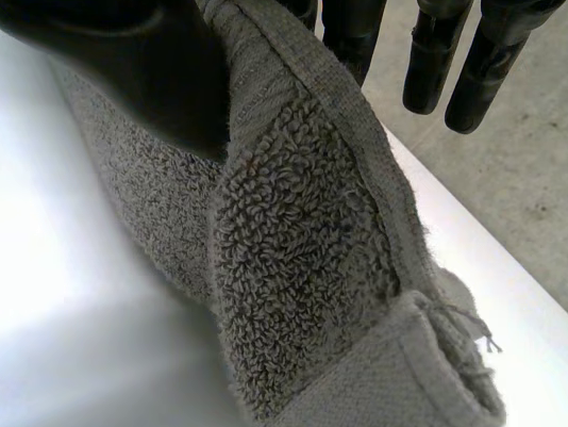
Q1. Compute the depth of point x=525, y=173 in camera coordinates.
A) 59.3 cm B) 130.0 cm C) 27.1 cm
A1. A)

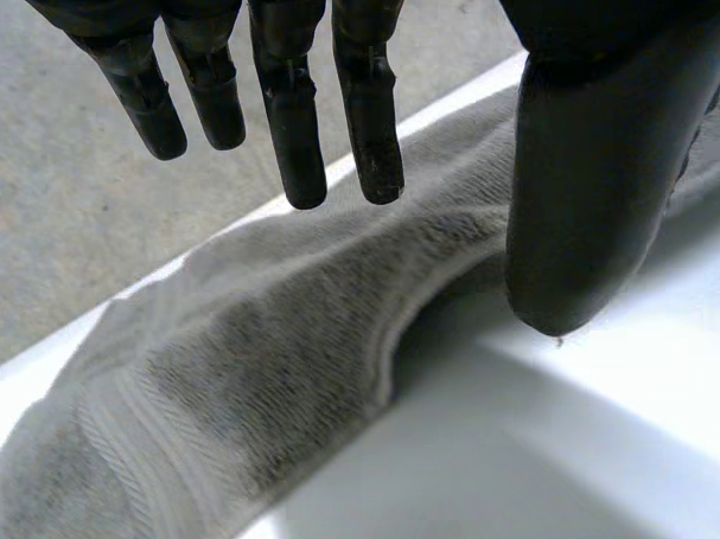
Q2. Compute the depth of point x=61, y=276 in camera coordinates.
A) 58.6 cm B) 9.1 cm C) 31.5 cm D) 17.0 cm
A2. A)

